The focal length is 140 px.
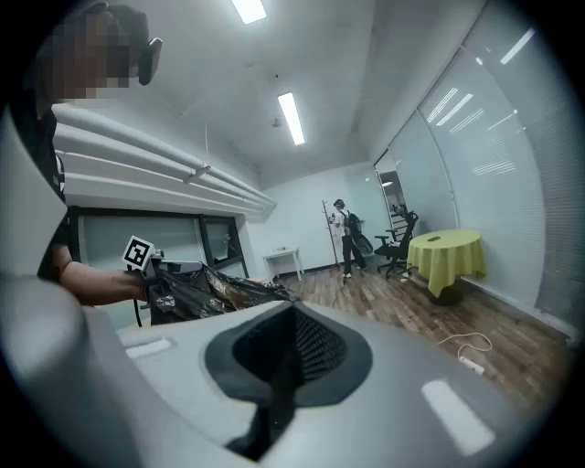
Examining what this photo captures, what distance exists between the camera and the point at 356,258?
9.189ft

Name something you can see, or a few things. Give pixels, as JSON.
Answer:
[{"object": "crumpled bag", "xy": [201, 288]}]

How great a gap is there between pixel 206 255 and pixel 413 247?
9.350 feet

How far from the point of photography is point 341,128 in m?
2.916

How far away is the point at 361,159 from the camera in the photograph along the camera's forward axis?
3240 mm

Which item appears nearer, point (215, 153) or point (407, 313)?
point (407, 313)

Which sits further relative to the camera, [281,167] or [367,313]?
[281,167]

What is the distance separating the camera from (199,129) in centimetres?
183.3

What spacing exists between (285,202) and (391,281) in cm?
307.6

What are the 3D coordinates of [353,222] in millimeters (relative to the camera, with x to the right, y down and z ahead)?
(1210, -243, 2658)

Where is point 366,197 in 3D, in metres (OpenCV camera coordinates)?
(1.869, -0.947, 3.253)

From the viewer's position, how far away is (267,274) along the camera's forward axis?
336.2 cm

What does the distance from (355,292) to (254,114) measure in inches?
141.94

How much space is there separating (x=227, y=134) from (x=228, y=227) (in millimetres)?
1995

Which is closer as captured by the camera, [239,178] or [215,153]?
[215,153]

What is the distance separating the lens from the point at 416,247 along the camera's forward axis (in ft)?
3.747

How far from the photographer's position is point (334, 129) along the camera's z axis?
2.934 meters

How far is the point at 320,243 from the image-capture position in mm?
3575
